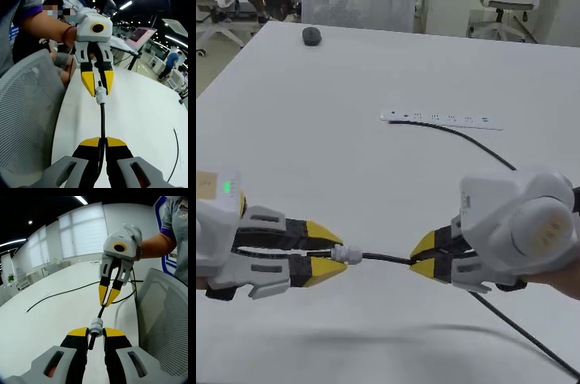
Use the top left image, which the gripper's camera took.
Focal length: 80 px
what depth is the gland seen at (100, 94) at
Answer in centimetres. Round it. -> 15
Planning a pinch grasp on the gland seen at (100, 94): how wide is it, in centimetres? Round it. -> 2
